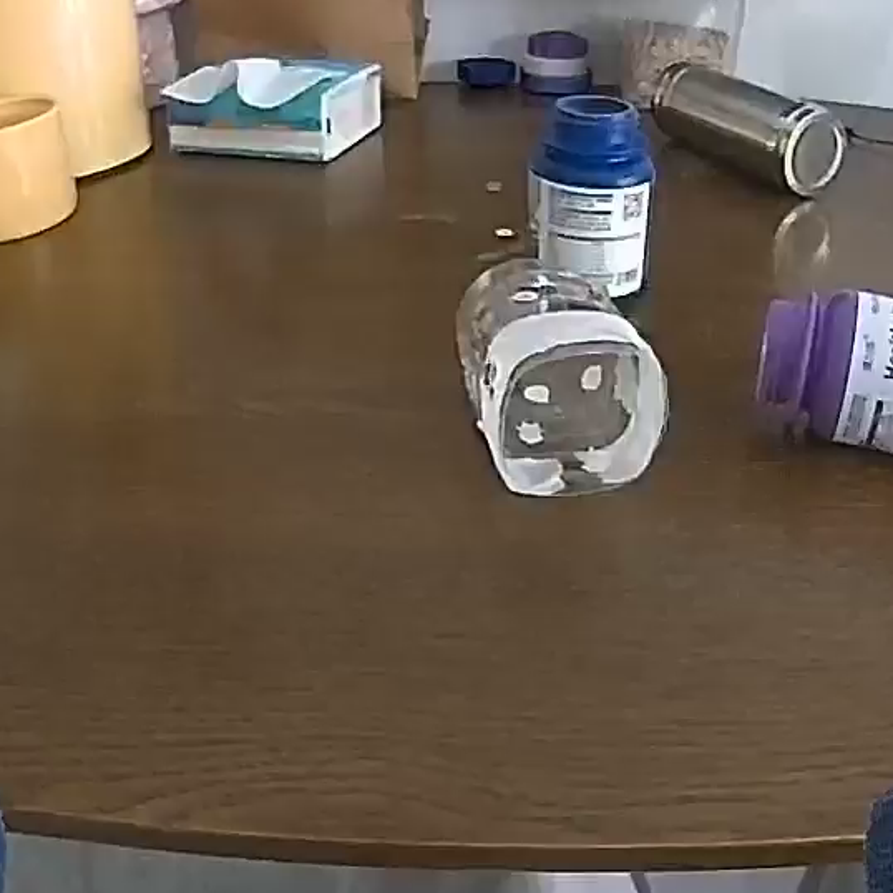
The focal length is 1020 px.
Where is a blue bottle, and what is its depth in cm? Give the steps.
Position in the image: (590, 166)
Endpoints: (529, 189), (650, 201)
Span in the image = sqrt((650 - 529)^2 + (201 - 189)^2) = 122 px
Physical span: about 5.9 cm
Depth = focal length * physical span / span in the image = 1020 * 5.9 / 122 = 49.3 cm
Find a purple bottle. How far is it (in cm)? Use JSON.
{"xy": [857, 369], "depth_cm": 36.7}
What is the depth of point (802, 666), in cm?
31.0
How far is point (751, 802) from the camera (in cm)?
26.9
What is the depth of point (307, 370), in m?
0.463
